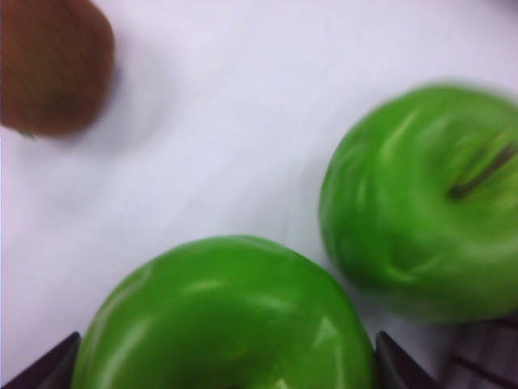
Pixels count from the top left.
In standard image pixel coordinates, would the check x(the green apple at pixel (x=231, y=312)) < x(the kiwi) pass?
no
Counting sideways only, which of the green apple or the kiwi sits farther from the right side of the frame?
the kiwi
If someone viewed this photo upside down, would the green apple look lower than the kiwi to them?
no
